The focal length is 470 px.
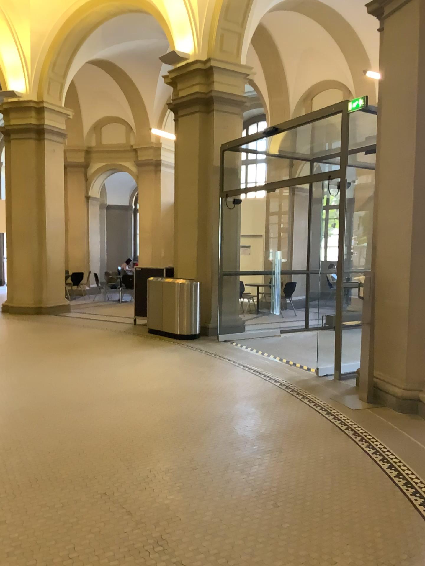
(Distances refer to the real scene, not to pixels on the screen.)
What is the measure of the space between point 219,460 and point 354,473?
37.1 inches

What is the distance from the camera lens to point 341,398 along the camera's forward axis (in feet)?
15.9

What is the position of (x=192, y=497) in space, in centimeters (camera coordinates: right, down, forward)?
(-12, 135, 289)

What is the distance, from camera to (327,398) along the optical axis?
483 cm

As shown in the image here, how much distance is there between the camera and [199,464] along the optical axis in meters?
3.33

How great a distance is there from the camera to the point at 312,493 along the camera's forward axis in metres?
2.98

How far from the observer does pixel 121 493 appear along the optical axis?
294cm

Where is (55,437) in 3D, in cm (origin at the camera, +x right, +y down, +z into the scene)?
(-124, 128, 375)

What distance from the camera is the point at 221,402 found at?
4652 millimetres

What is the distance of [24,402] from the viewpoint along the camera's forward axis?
14.8 feet

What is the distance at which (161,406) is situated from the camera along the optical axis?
4.49 meters

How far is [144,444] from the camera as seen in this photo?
12.0 feet

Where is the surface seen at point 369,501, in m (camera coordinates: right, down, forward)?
(0.97, 1.38, 2.89)

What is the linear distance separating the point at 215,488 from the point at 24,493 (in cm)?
118
